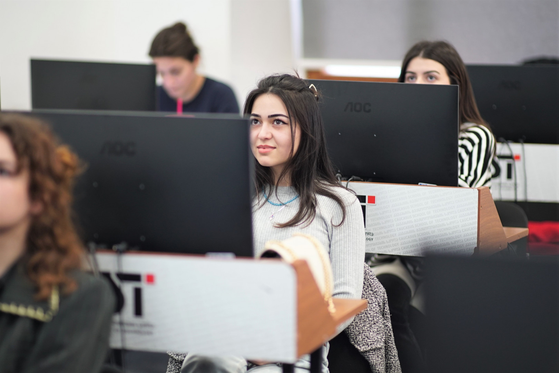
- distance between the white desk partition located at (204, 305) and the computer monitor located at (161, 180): 0.28 m
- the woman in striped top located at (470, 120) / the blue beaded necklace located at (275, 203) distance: 1.01 m
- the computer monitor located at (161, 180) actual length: 0.51 m
